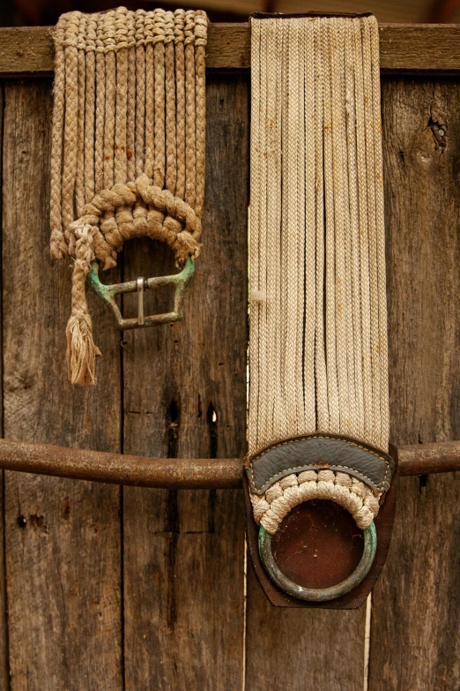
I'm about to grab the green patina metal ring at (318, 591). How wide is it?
Roughly 98 mm
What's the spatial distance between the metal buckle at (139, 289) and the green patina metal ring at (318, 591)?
Roughly 333 mm
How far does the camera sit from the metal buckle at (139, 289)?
Roughly 662 mm
